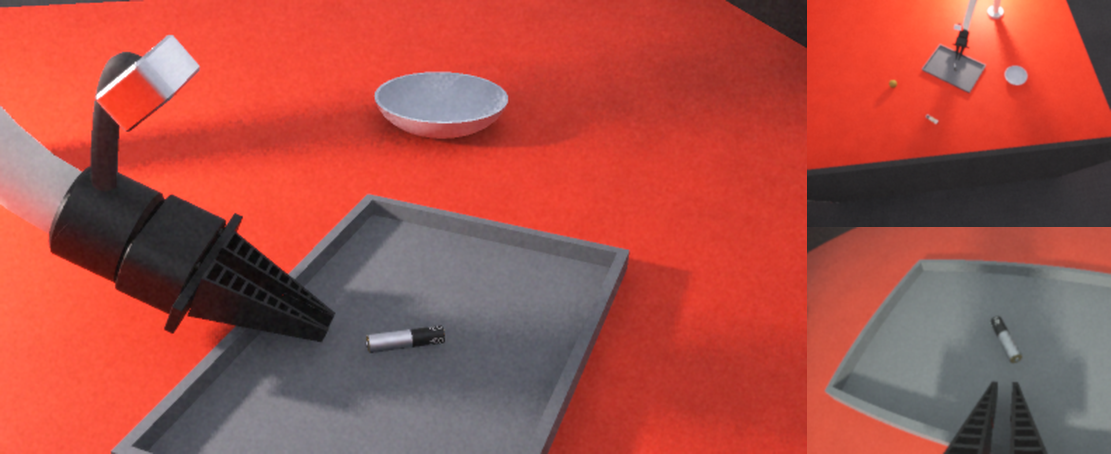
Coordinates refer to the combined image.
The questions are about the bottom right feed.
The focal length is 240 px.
Can you tell if the battery at pixel x=1006, y=340 is more than 100 millimetres away from the camera? Return a boolean. -> True
Depth to the point at x=923, y=355, please. [mm] -> About 199 millimetres
In this image, is the tray at pixel x=1067, y=371 over 110 millimetres away from the camera? Return a boolean. -> True
